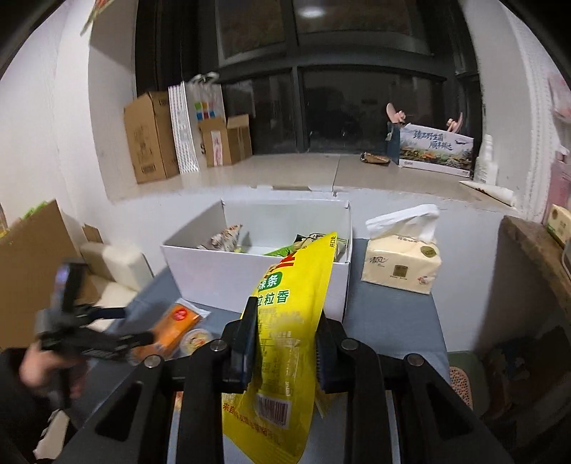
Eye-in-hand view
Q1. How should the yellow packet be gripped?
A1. Hold it gently but securely so the soft packaging isn't crushed or torn.

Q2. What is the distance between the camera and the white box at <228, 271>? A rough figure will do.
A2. 12 inches

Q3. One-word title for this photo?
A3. Packing

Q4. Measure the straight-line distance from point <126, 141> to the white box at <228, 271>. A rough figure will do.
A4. 37 inches

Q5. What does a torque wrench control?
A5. How tightly a fastener is turned

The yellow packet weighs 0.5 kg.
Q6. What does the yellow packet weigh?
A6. 0.5 kg

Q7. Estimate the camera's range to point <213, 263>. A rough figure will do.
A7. 12 inches

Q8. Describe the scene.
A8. A dark gripper holds a yellow packet above a grey table, with a large open white box behind it and a tissue box to the right. More packets lie on the table to the left, near a blurry hand and a dark device. Behind the table, a windowsill holds cardboard boxes, bags and other items beneath dark-framed windows.

